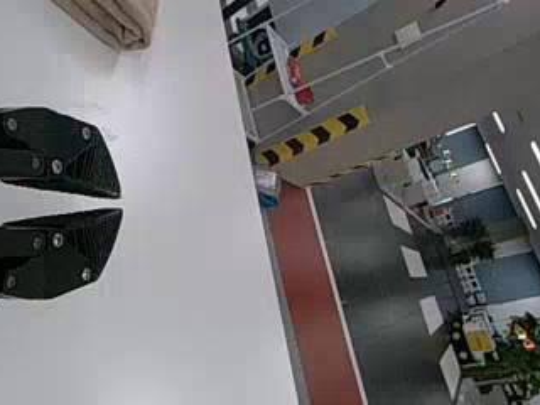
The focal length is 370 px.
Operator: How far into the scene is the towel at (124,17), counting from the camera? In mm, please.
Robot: 406 millimeters
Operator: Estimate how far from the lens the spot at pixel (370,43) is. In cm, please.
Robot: 230.3 centimeters
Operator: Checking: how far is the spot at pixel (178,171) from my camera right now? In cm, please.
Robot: 45.7 centimeters
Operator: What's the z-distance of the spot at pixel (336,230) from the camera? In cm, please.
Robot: 376.9 centimeters
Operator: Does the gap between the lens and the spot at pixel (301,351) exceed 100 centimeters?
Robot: Yes
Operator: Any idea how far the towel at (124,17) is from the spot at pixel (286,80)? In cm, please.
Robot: 184.8 centimeters
